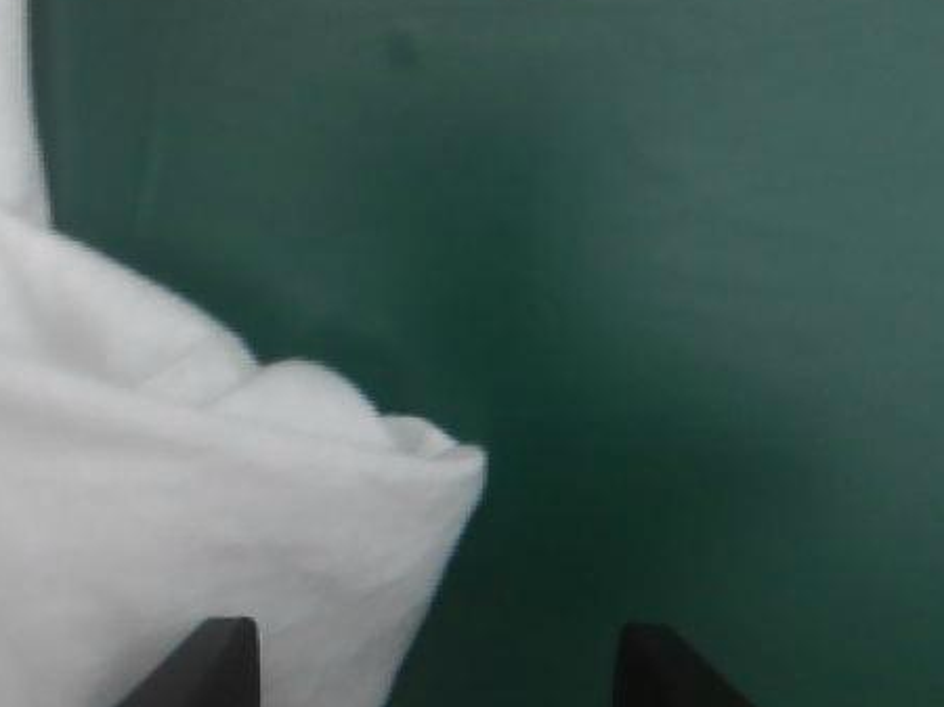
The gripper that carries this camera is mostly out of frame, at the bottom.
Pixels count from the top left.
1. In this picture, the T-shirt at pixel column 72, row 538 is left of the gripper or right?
left
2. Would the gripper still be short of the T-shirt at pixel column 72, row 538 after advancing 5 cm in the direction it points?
No.
